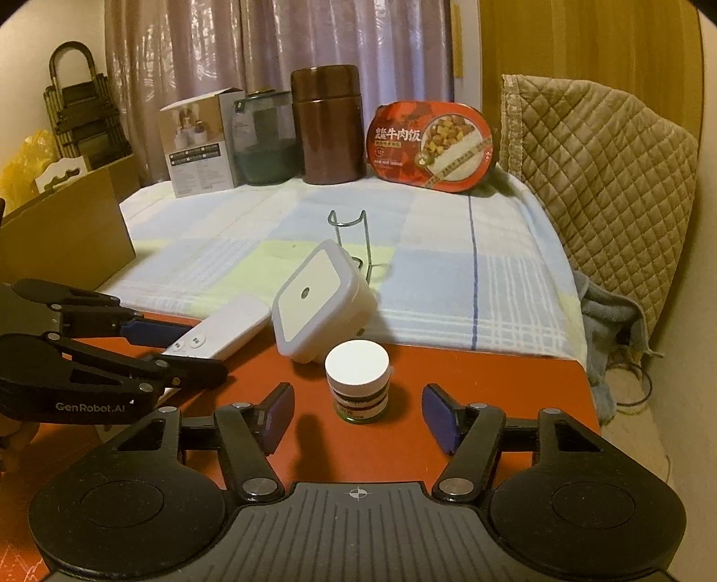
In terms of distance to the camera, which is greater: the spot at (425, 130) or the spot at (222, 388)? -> spot at (425, 130)
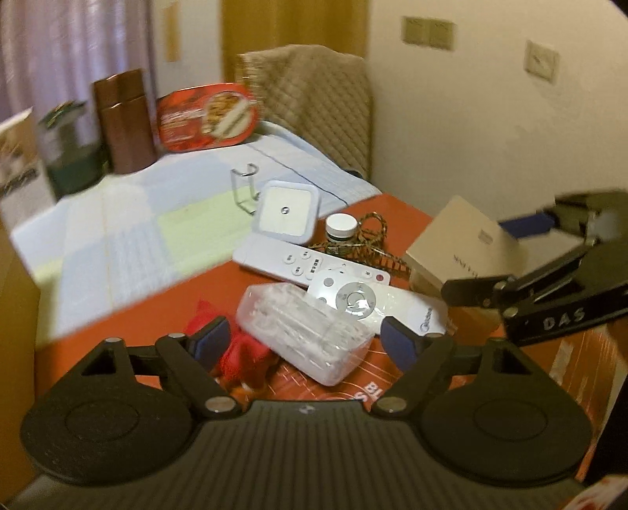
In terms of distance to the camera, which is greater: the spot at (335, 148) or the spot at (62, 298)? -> spot at (335, 148)
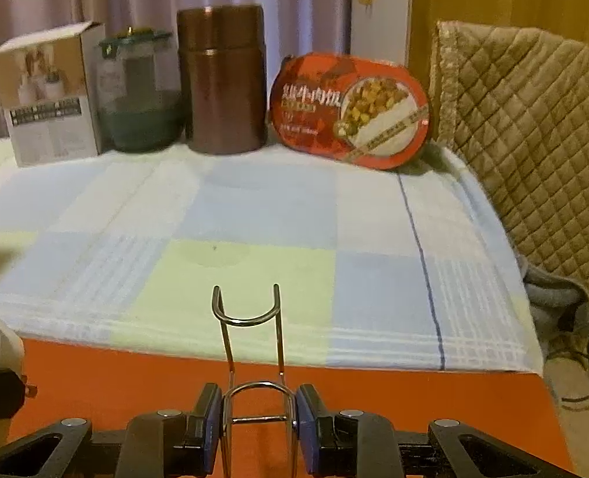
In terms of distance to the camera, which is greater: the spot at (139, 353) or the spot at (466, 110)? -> spot at (466, 110)
